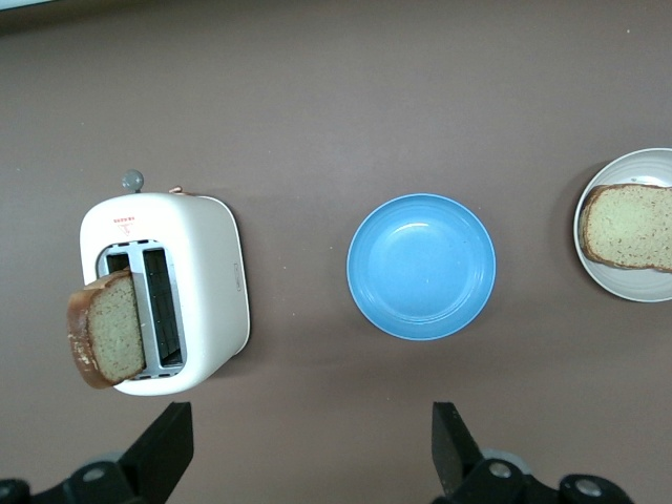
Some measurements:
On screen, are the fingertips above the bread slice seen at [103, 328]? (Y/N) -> N
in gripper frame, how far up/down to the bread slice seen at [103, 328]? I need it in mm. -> down 25 millimetres
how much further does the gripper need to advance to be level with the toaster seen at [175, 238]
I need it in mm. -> 267 millimetres
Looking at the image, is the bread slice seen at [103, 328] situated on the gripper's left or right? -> left
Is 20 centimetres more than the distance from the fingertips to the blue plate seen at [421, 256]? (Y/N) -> N
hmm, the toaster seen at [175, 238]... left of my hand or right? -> left
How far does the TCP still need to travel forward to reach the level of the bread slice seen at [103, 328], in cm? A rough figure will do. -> 22 centimetres
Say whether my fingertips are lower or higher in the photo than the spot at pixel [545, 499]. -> higher
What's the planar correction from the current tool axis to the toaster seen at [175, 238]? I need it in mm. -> left 161 millimetres; up 57 millimetres
